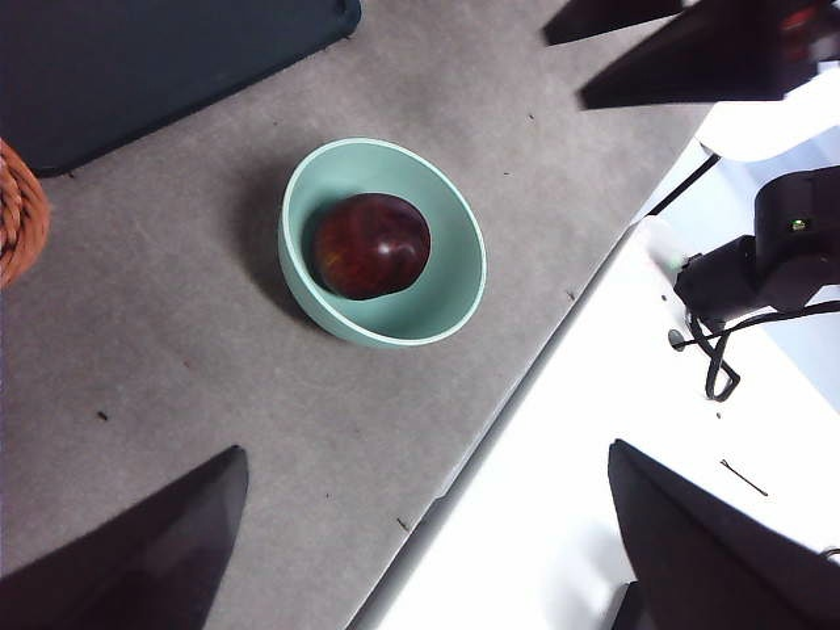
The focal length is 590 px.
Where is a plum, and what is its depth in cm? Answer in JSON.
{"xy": [369, 247], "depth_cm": 31.1}
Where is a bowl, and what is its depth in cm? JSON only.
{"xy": [453, 282], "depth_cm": 35.9}
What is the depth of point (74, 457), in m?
0.26
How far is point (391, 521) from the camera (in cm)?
32.3
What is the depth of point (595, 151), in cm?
52.8
